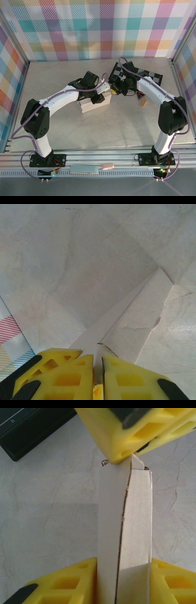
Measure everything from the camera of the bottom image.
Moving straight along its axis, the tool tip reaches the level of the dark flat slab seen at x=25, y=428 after 0.160 m.
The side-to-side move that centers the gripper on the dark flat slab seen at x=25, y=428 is 0.123 m to the left.
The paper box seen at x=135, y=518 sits 0.037 m from the gripper's fingertips.
